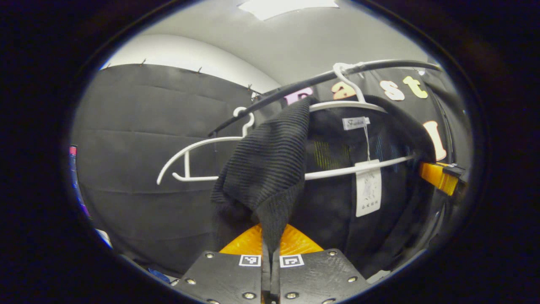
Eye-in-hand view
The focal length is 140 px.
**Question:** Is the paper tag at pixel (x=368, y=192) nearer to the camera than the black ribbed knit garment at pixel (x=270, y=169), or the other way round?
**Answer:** black ribbed knit garment

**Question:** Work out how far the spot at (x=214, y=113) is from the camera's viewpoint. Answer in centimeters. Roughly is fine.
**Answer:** 104

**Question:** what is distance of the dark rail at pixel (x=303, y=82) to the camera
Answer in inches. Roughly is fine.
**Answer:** 9

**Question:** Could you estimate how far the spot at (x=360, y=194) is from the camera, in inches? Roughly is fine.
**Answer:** 6

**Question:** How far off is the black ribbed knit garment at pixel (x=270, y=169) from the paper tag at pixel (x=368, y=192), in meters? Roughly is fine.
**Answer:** 0.15

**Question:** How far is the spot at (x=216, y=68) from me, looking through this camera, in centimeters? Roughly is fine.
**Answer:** 126

